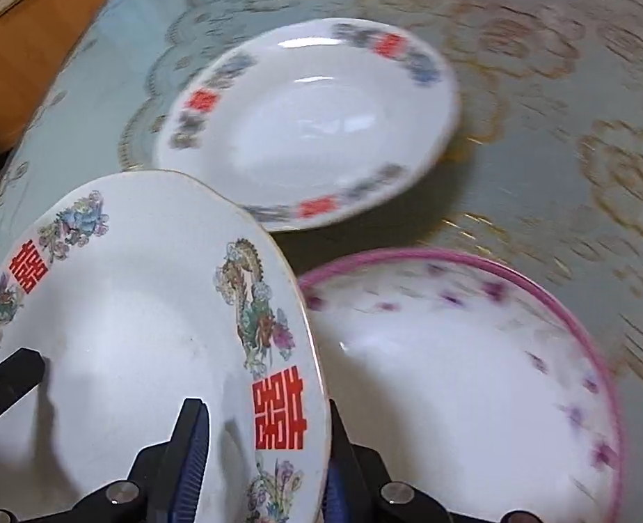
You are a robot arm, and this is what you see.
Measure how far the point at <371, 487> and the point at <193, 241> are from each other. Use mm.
90mm.
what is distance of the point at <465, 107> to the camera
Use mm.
277mm.
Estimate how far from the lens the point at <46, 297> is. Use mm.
165mm.
